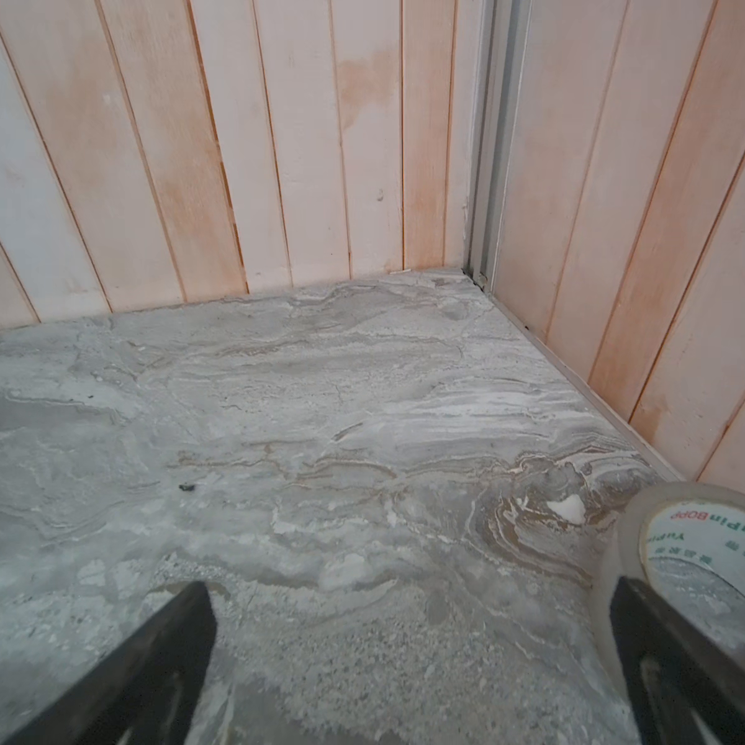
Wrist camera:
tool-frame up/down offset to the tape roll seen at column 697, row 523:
0.070 metres down
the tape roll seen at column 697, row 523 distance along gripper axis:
0.093 metres
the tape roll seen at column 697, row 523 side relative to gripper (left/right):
right
